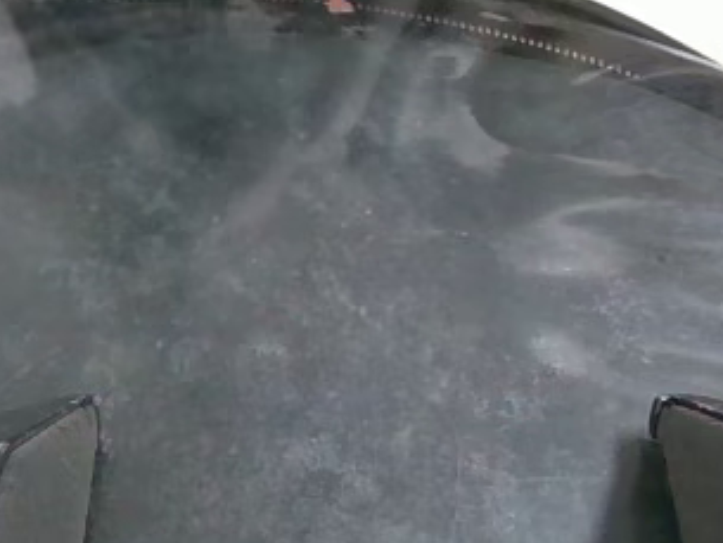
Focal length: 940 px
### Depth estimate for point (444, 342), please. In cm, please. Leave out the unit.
11.9

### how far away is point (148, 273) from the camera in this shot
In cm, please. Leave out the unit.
12.3

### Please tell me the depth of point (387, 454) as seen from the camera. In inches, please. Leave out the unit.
4.2

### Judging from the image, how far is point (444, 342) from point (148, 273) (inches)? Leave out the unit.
1.6

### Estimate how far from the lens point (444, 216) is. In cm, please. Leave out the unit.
13.4

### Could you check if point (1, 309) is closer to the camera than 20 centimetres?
yes

